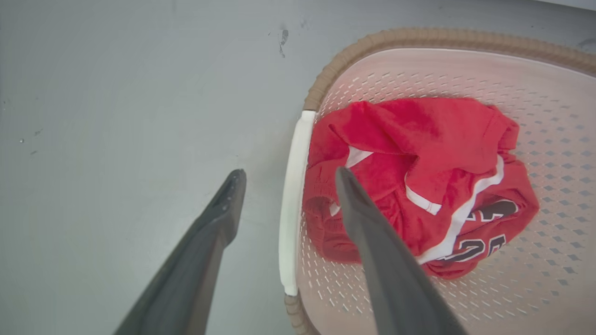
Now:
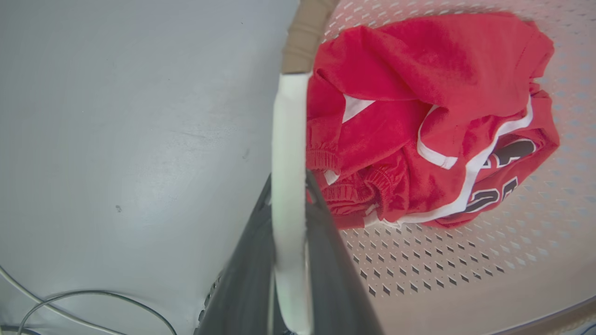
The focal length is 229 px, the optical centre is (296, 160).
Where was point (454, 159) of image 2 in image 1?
moved
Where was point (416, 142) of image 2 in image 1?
moved
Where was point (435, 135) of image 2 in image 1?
moved
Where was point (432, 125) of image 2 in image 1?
moved
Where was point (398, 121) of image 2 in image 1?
moved
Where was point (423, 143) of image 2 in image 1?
moved
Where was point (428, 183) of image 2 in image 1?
moved
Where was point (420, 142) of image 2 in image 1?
moved
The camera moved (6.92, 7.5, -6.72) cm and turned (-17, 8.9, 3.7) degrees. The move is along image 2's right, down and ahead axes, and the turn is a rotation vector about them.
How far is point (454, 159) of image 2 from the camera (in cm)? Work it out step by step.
Match in image 1: it moved, so can't triangulate
Estimated depth ≈ 19.5 cm
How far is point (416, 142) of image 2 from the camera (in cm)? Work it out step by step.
Match in image 1: it moved, so can't triangulate
Estimated depth ≈ 19.3 cm
